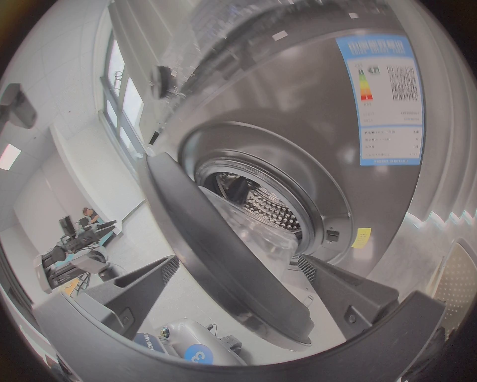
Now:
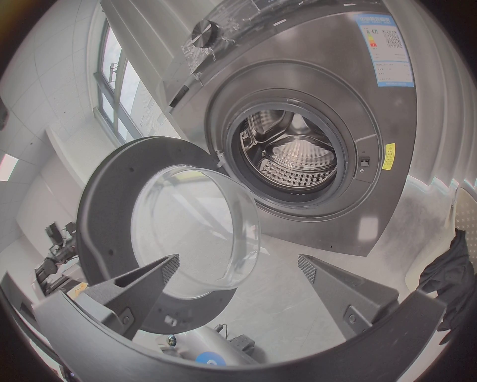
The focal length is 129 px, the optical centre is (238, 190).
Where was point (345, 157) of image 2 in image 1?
[309, 229]
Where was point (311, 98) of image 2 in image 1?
[270, 168]
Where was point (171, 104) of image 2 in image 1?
[150, 143]
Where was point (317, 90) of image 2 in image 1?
[277, 162]
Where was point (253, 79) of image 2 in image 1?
[209, 140]
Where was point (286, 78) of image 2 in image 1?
[241, 144]
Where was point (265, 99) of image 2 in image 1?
[224, 161]
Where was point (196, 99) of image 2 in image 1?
[167, 146]
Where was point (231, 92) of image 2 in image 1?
[193, 148]
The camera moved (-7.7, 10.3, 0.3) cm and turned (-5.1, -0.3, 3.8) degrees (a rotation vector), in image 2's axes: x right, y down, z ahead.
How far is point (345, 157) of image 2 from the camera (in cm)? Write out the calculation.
In image 1: (309, 229)
Lens distortion: too large to triangulate
Estimated depth ≈ 20.2 cm
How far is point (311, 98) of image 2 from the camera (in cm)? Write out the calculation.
In image 1: (270, 168)
Lens distortion: too large to triangulate
Estimated depth ≈ 16.5 cm
